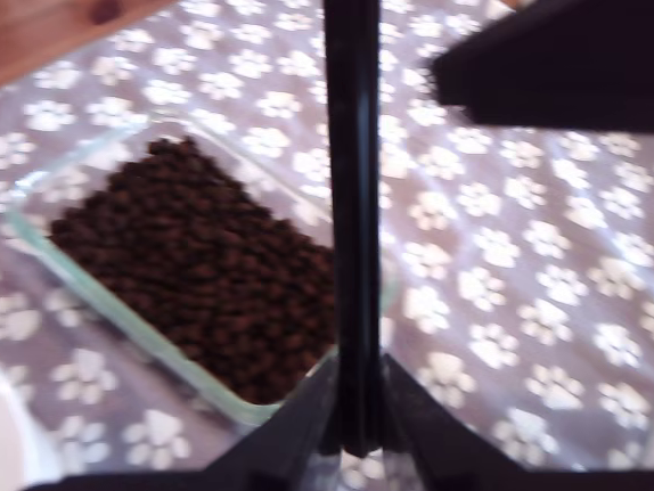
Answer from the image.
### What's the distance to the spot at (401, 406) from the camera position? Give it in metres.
The camera is 0.100 metres from the spot at (401, 406).

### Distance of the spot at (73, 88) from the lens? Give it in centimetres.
Depth: 40.1 centimetres.

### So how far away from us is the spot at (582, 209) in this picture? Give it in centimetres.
That's 40.0 centimetres.

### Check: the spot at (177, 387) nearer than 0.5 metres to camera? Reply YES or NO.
YES

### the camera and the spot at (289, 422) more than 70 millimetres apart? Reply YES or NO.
YES

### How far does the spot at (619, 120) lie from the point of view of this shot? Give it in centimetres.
Maybe 7.6 centimetres.

